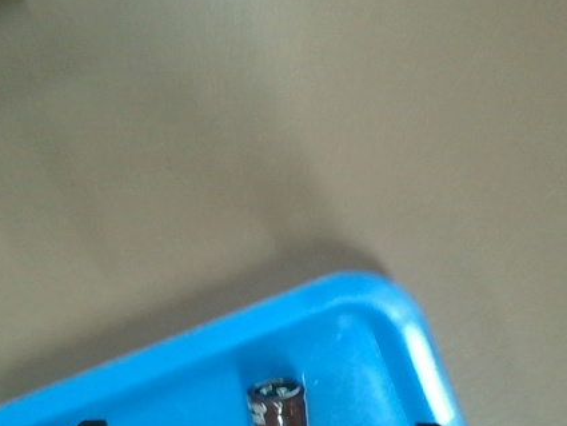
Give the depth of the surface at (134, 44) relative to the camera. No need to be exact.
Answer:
263 mm
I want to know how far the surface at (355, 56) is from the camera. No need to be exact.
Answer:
261 mm
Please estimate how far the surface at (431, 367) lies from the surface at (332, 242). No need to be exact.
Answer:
78 mm
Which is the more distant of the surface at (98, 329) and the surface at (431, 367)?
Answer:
the surface at (98, 329)
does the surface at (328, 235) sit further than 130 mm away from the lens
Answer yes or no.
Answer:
yes
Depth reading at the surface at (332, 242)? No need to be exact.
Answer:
263 mm
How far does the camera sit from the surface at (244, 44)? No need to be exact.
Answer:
262 mm
